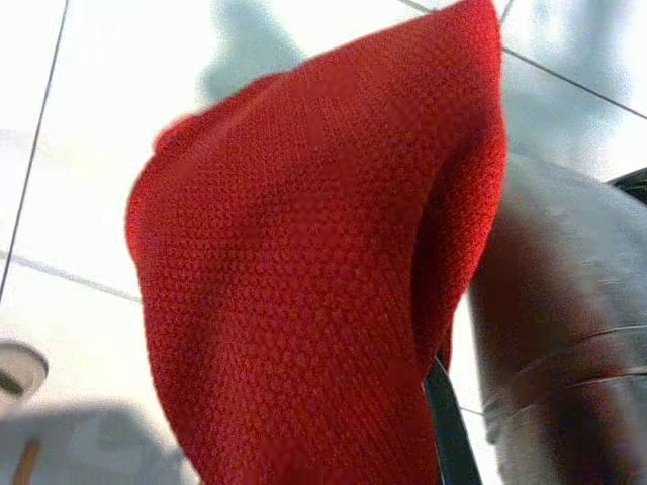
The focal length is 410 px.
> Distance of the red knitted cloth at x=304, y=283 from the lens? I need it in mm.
56 millimetres
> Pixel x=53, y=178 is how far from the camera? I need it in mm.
544 millimetres
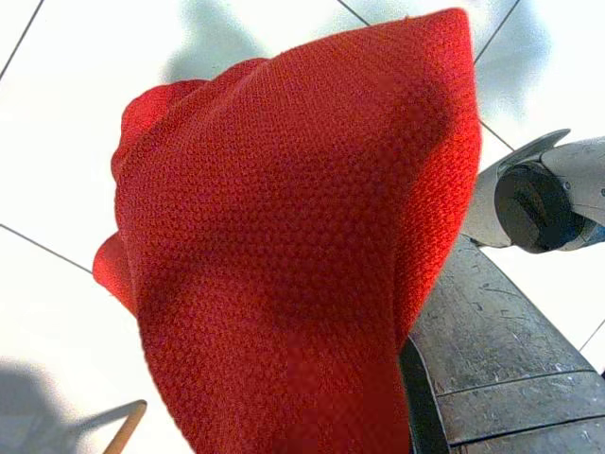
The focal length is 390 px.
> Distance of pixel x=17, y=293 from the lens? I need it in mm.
594 millimetres
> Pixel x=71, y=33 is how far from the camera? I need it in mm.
552 millimetres
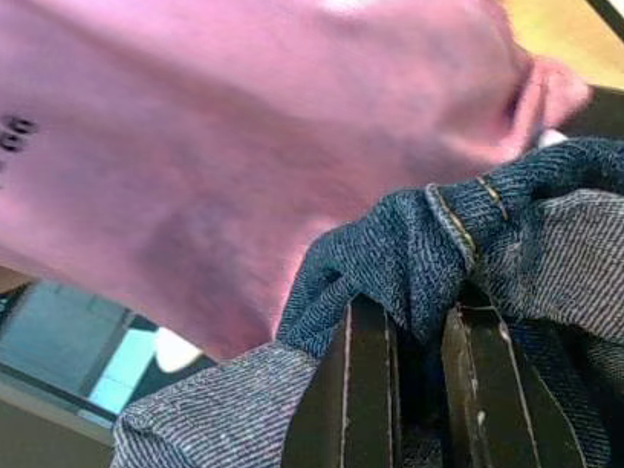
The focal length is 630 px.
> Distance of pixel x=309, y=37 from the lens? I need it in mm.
286 millimetres
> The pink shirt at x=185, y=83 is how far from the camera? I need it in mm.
284 millimetres
